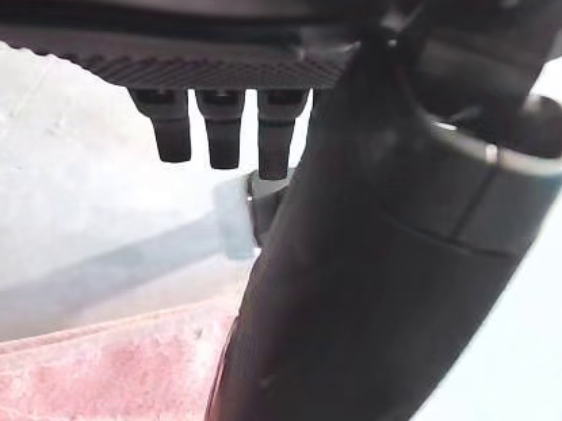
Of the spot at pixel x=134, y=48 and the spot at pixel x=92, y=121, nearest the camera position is the spot at pixel x=134, y=48.
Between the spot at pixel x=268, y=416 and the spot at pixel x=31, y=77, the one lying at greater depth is the spot at pixel x=31, y=77.
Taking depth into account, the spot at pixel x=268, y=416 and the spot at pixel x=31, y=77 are 251 mm apart.
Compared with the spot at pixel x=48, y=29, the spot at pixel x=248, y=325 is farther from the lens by 21 mm.
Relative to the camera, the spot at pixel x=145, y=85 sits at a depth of 81 mm.
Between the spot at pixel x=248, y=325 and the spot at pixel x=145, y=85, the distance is 51 mm.
